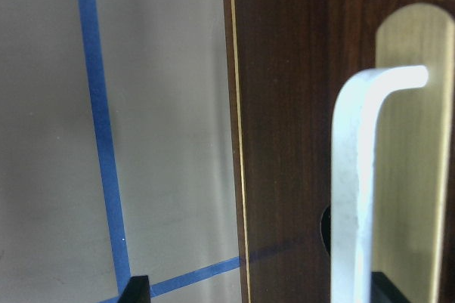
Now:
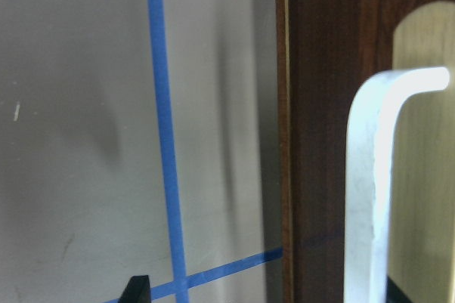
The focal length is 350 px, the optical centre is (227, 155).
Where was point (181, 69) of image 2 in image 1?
[119, 75]
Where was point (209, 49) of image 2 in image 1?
[151, 54]
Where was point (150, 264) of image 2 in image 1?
[91, 279]
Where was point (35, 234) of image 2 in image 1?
out of view
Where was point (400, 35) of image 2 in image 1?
moved
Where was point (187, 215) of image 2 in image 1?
[131, 228]
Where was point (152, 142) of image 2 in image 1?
[89, 152]
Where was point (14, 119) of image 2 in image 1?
out of view
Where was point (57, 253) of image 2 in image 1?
out of view
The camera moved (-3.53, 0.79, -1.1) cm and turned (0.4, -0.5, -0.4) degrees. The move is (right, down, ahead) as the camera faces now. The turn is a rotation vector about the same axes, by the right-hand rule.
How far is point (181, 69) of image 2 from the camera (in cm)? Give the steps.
Match in image 1: (119, 75)
Lens distortion: small
With the camera's turn undone = (119, 75) rotated by (-0.4, 0.5, 0.4) degrees = (123, 77)
Disparity in x = 123 - 181 = -58 px
Pixels from centre = 123 - 227 = -104 px
Depth = (focal length * move right - pixels from centre * move ahead) / disparity = (350 * (-3.53) - (-104) * (-1.1)) / (-58) = (-1235.5 - 114.4) / (-58) = -1349.9 / (-58) = 23.3 cm
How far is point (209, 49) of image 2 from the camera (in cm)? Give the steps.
Match in image 1: (151, 54)
Lens distortion: small
With the camera's turn undone = (151, 54) rotated by (-0.4, 0.5, 0.4) degrees = (155, 56)
Disparity in x = 155 - 209 = -54 px
Pixels from centre = 155 - 227 = -72 px
Depth = (focal length * move right - pixels from centre * move ahead) / disparity = (350 * (-3.53) - (-72) * (-1.1)) / (-54) = (-1235.5 - 79.2) / (-54) = -1314.7 / (-54) = 24.3 cm
